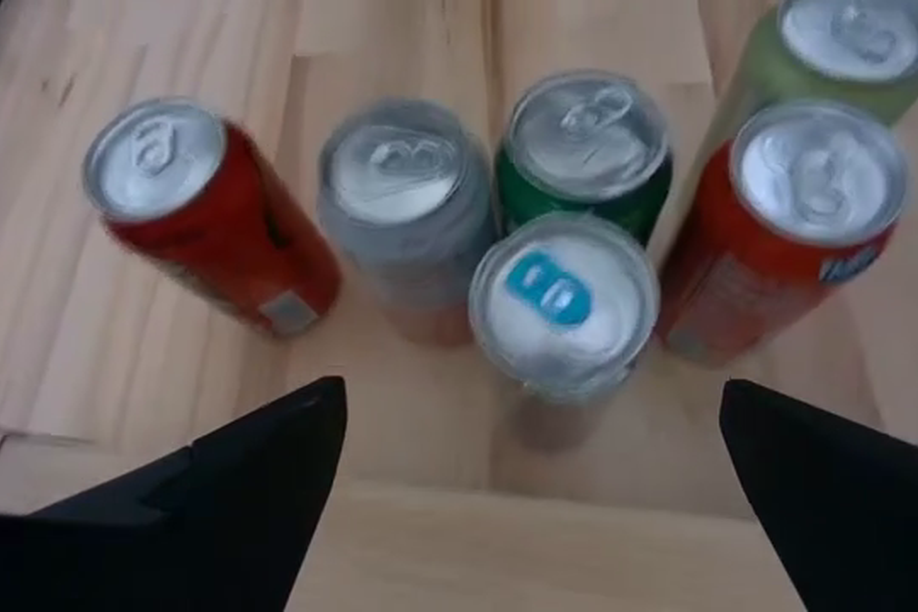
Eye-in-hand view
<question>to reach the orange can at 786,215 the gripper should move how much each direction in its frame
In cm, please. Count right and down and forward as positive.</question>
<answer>[8.3, -2.5, 7.7]</answer>
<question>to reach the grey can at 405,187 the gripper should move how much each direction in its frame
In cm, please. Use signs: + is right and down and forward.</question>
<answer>[-4.0, -3.0, 9.9]</answer>
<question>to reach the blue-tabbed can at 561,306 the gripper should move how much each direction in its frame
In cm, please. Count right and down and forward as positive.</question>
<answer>[1.0, -0.3, 5.1]</answer>
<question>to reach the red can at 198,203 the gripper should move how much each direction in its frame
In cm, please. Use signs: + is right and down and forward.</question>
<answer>[-11.7, -2.5, 10.3]</answer>
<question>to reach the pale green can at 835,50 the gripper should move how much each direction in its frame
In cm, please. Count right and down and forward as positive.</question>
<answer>[11.5, -7.7, 12.3]</answer>
